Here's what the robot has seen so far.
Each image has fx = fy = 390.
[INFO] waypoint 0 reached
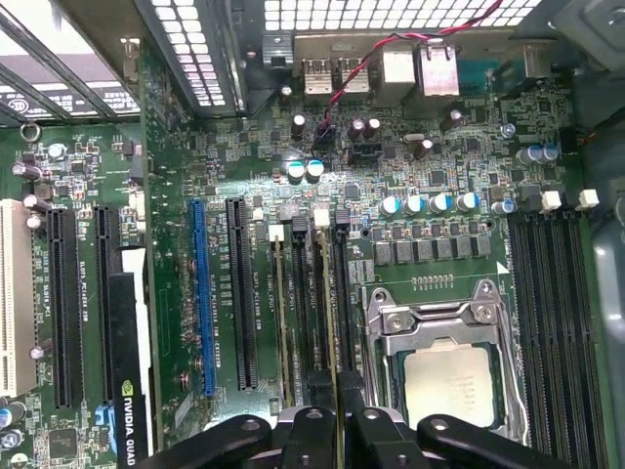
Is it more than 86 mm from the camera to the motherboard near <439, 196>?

Yes

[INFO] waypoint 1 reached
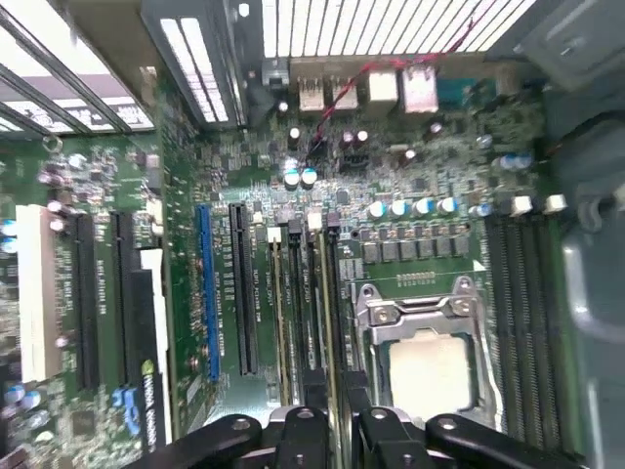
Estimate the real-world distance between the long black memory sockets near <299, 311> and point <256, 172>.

80 mm

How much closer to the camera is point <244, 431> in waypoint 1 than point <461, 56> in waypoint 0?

87 mm

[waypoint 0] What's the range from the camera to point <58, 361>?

173 mm

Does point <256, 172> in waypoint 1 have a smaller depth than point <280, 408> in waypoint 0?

No

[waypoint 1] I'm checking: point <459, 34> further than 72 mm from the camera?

Yes

